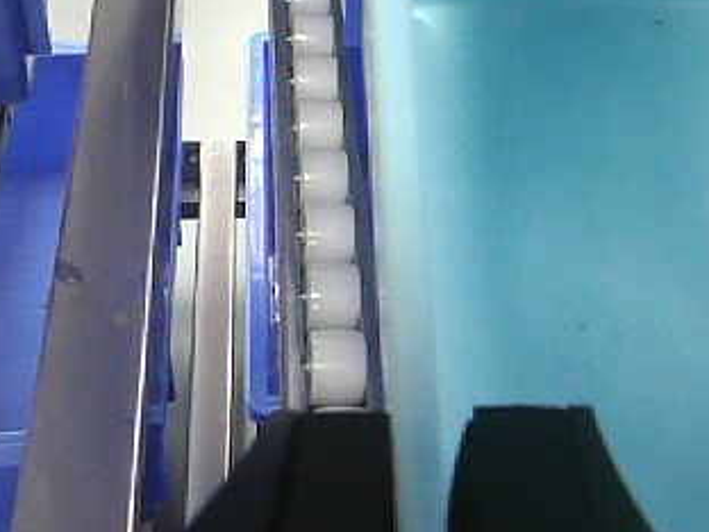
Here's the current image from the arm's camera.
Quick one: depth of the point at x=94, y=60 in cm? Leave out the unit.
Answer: 52.3
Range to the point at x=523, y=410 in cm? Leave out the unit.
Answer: 10.9
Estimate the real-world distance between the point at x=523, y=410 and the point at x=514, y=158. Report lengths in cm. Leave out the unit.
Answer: 13.3
